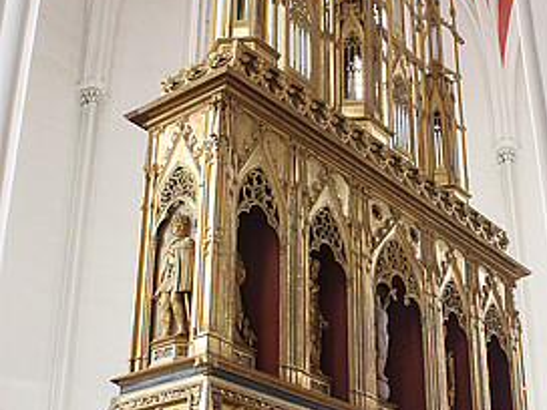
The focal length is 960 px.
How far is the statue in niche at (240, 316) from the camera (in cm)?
388.1
